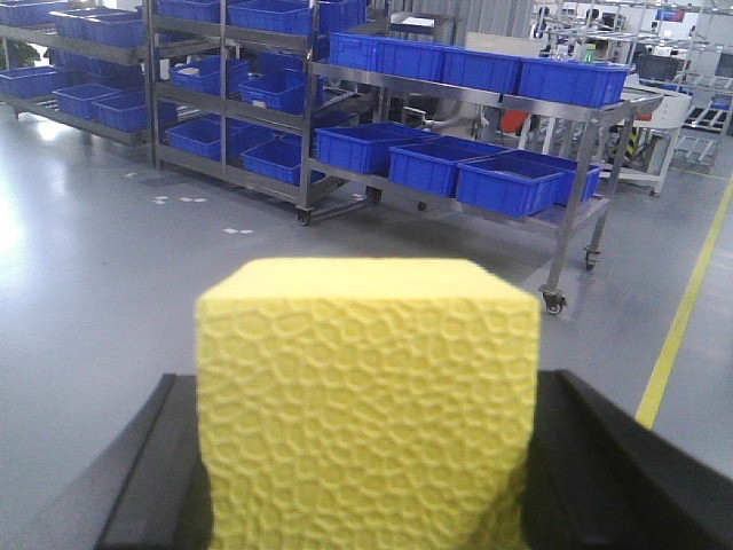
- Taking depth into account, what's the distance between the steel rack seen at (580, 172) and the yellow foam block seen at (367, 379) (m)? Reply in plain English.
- Looks like 2.24 m.
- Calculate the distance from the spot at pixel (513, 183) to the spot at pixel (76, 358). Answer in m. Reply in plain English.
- That's roughly 1.69 m.
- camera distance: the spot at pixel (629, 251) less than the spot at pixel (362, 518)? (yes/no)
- no
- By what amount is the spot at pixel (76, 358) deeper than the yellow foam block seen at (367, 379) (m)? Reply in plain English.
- I'd say 1.74 m.
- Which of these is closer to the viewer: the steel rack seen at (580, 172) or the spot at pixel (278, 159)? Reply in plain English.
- That's the steel rack seen at (580, 172).
